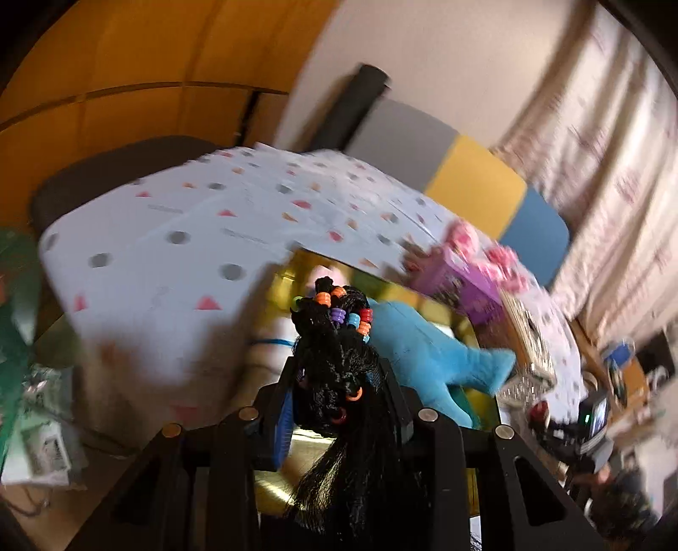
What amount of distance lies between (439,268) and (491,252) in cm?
21.4

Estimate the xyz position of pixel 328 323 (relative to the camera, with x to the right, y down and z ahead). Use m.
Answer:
(-0.004, 0.012, 0.114)

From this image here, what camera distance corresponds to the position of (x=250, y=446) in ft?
0.211

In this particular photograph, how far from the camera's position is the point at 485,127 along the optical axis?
918mm

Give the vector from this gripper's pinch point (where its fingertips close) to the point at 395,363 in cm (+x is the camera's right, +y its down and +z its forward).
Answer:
(5.4, 2.6, 9.7)

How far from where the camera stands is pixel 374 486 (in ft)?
0.208

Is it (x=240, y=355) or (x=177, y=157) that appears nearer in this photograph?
(x=240, y=355)

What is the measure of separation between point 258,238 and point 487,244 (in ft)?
2.703

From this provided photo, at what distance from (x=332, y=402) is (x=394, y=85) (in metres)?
1.405

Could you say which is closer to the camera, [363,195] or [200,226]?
[200,226]

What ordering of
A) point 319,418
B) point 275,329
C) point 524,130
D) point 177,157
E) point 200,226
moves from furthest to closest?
point 524,130 > point 177,157 > point 200,226 > point 275,329 > point 319,418

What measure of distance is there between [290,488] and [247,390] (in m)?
0.090

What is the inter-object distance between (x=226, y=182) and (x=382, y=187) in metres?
0.468

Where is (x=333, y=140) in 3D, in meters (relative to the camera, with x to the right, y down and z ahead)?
(-0.012, -0.708, 1.034)

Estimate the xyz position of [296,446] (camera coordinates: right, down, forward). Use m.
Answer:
(-0.034, 0.128, 0.195)

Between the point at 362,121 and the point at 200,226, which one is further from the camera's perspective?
the point at 362,121

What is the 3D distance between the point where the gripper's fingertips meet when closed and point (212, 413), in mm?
138

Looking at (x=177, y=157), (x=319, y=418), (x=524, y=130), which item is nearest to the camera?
(x=319, y=418)

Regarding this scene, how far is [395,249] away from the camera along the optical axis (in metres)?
0.515

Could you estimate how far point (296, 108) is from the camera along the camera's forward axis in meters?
1.161

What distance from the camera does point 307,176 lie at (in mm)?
597

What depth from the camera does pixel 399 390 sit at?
3.53 inches

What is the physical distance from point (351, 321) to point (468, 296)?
0.288 m

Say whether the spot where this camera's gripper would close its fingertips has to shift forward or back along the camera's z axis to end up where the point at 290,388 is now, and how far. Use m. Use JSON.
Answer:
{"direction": "back", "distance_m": 0.037}

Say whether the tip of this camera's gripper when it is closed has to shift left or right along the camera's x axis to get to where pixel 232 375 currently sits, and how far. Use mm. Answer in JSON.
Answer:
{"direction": "left", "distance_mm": 96}

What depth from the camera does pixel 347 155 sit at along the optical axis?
996mm

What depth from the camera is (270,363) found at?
0.620 feet
